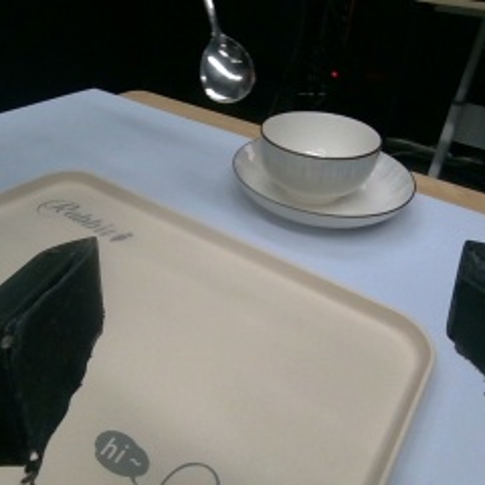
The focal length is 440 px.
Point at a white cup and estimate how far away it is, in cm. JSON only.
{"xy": [332, 146], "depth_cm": 44.9}
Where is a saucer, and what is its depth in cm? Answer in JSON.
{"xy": [362, 209], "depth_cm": 41.8}
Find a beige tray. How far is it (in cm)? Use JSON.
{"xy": [257, 376], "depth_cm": 26.5}
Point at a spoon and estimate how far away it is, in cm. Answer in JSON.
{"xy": [227, 73], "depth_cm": 31.2}
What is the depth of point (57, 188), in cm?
43.2
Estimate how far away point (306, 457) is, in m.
0.225
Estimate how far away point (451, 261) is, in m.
0.379
